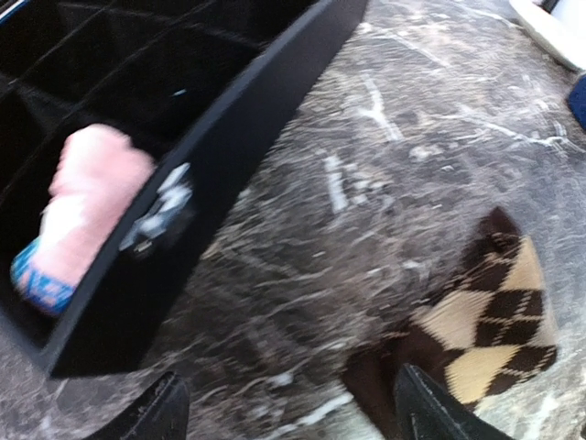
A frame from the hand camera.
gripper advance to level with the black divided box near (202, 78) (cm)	15.0
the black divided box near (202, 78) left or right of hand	left
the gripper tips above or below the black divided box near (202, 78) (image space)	below
